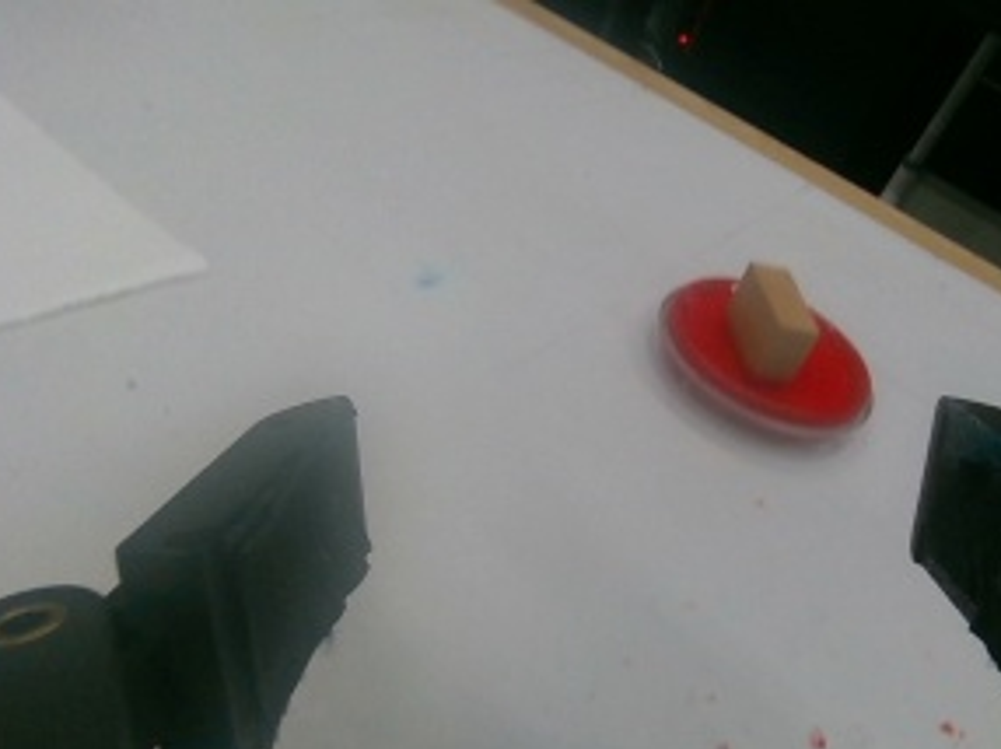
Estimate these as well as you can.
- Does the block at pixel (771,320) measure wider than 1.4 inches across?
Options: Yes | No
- No
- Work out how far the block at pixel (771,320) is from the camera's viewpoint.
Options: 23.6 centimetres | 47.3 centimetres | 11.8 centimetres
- 23.6 centimetres
